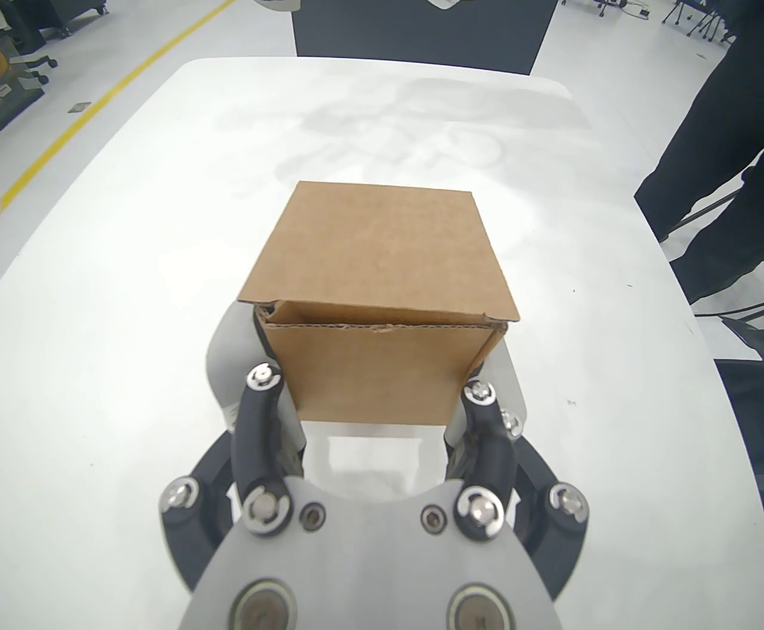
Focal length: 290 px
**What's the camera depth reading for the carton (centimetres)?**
9.9 cm

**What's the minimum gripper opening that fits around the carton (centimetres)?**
8.6 cm

